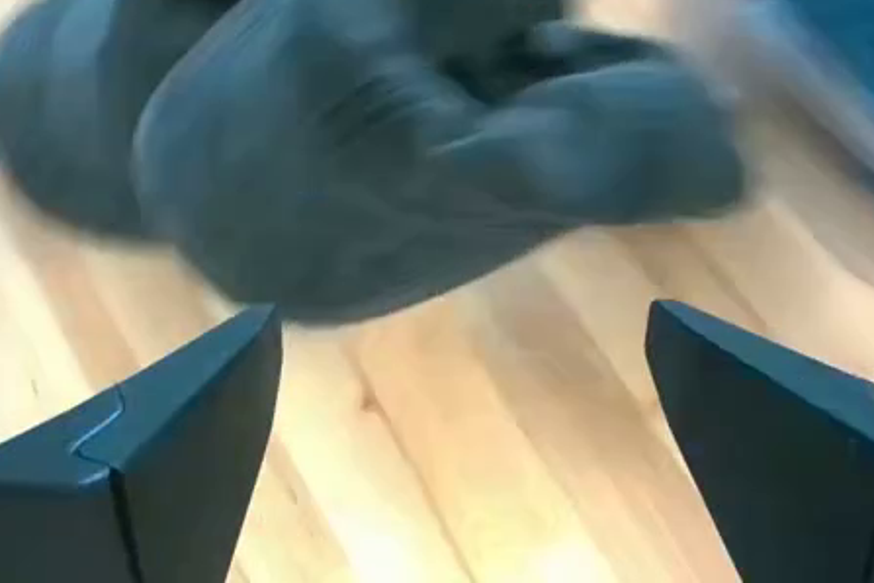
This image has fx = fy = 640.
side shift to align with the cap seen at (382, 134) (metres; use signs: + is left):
0.020
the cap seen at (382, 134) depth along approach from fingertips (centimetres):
7.9
